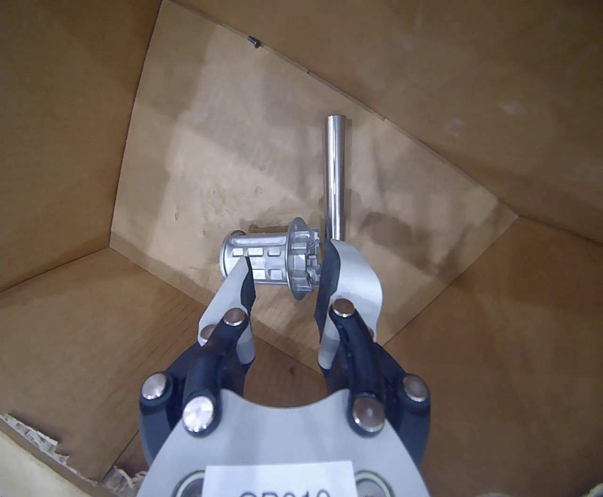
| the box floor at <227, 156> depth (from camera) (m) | 0.175 |
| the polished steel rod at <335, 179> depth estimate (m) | 0.152 |
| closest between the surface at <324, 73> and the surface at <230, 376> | surface at <230, 376> |
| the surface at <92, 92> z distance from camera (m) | 0.142 |
